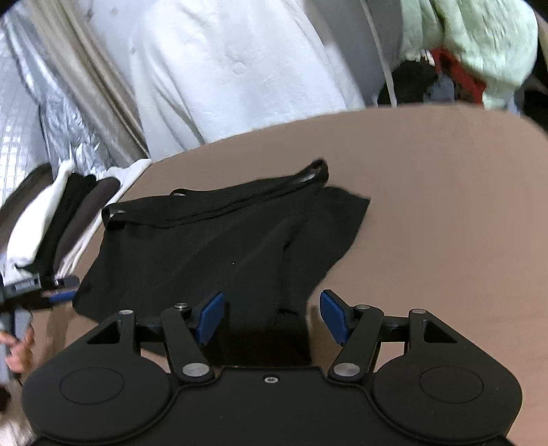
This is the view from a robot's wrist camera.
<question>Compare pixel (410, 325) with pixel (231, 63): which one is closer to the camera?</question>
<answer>pixel (410, 325)</answer>
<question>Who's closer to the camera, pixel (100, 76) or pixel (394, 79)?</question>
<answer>pixel (394, 79)</answer>
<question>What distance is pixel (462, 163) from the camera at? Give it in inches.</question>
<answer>about 10.2 in</answer>
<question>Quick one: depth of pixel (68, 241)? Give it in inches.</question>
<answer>about 20.8 in</answer>
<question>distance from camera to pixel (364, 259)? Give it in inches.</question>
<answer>about 9.3 in</answer>
